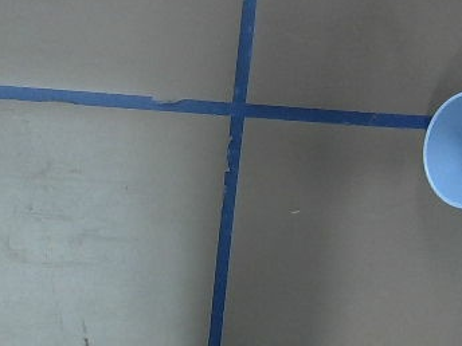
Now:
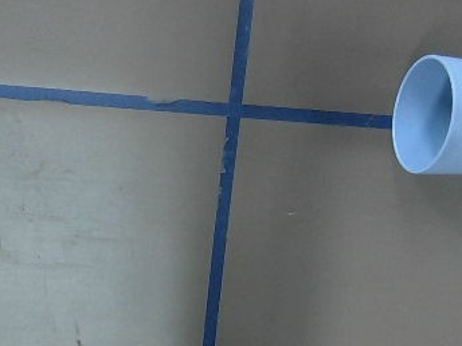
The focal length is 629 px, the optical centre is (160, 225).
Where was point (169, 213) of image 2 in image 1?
[175, 212]
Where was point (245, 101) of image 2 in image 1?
[249, 100]
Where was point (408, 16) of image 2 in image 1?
[410, 16]
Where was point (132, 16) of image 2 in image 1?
[137, 18]
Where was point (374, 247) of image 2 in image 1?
[378, 245]
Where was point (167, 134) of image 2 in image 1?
[172, 134]
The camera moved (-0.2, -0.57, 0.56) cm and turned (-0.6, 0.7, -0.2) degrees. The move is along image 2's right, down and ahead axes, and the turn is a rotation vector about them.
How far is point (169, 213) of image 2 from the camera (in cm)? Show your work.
Same point in image 1: (175, 212)
Lens distortion: small
Corrected for the turn = (175, 212) rotated by (0.6, -0.7, 0.2) degrees = (167, 205)
Disparity in y = 205 - 213 = -8 px, too small to triangulate
Estimated depth ~ 47.2 cm
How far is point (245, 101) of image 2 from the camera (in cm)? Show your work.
Same point in image 1: (249, 100)
Lens distortion: small
Corrected for the turn = (249, 100) rotated by (0.6, -0.7, 0.2) degrees = (242, 94)
Disparity in y = 94 - 101 = -7 px, too small to triangulate
Estimated depth ~ 45.2 cm
